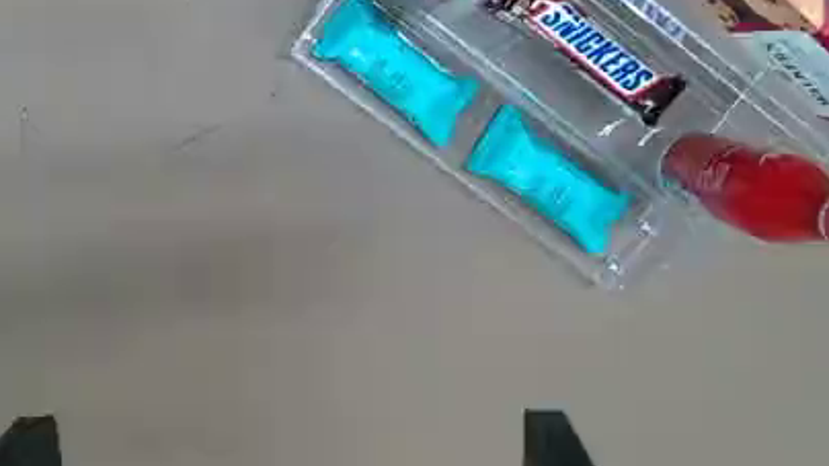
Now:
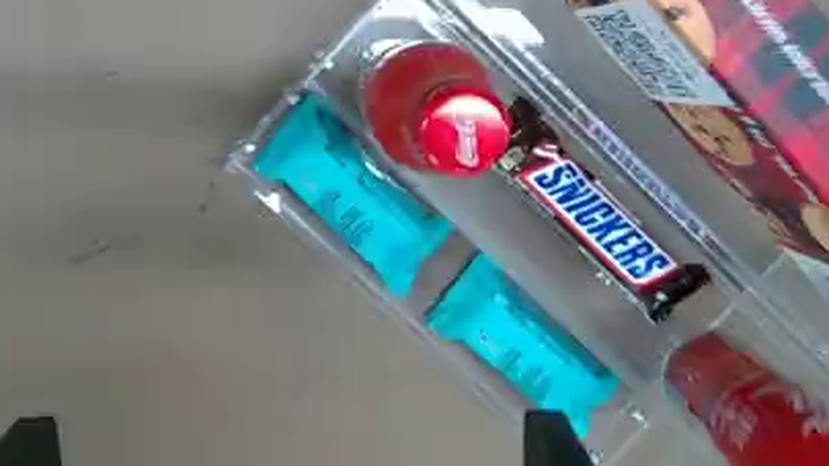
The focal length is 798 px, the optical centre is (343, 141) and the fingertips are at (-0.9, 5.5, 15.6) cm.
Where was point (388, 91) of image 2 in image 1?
out of view
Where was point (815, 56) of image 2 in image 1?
out of view
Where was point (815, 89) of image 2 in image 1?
out of view
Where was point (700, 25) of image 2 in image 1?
out of view
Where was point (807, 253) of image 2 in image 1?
[751, 29]
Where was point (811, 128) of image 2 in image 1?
out of view
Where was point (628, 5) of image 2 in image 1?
out of view
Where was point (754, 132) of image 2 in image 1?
out of view
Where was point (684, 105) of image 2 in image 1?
out of view
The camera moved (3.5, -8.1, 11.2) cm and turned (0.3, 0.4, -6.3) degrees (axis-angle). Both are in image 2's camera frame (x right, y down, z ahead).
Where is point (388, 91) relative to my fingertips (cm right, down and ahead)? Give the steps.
Match in image 1: out of view, so can't triangulate
Estimated depth ≈ 28.5 cm
Right of the camera = (x − centre x) × depth / focal length = (388 − 343) × 28.5 / 798 = 1.6 cm
Down from the camera = (y − centre y) × depth / focal length = (91 − 141) × 28.5 / 798 = -1.8 cm
From the fingertips = (right, down, depth) − fingertips = (1.6, -1.8, 28.5) − (-0.9, 5.5, 15.6) = (2.5, -7.3, 12.9) cm
If I closed now, would that point be between the fingertips? no
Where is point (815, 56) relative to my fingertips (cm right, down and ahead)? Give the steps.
Match in image 1: out of view, so can't triangulate
Estimated depth ≈ 25.9 cm
Right of the camera ≈ 15.5 cm
Down from the camera ≈ -2.8 cm
From the fingertips = (right, down, depth) − fingertips = (15.5, -2.8, 25.9) − (-0.9, 5.5, 15.6) = (16.4, -8.3, 10.3) cm
If I closed now, would that point be between the fingertips? no
